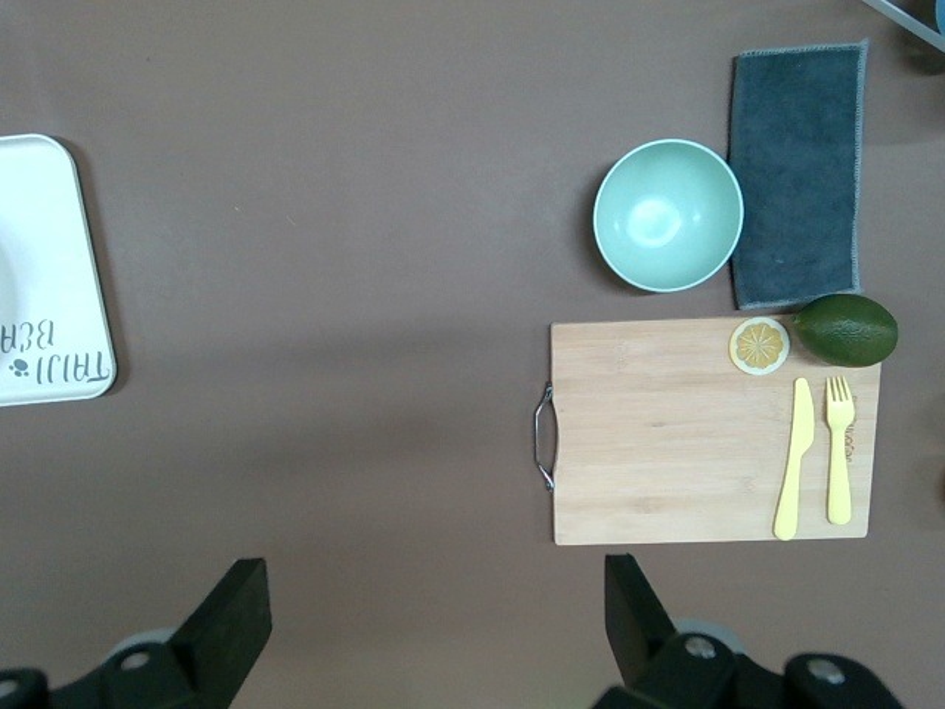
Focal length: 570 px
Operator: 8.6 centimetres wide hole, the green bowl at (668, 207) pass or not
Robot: nope
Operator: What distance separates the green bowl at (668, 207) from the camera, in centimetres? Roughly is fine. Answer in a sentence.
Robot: The camera is separated from the green bowl at (668, 207) by 54 centimetres.
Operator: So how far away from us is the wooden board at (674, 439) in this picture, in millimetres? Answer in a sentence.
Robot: The wooden board at (674, 439) appears at a camera distance of 585 millimetres.
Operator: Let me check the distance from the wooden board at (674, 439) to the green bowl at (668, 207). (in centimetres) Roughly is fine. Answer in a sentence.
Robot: A straight line from the wooden board at (674, 439) to the green bowl at (668, 207) would be 23 centimetres long.
